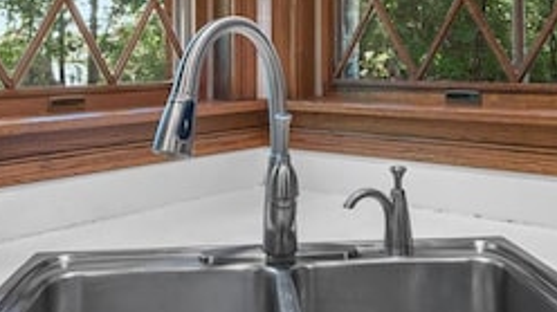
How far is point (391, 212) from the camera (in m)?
1.19
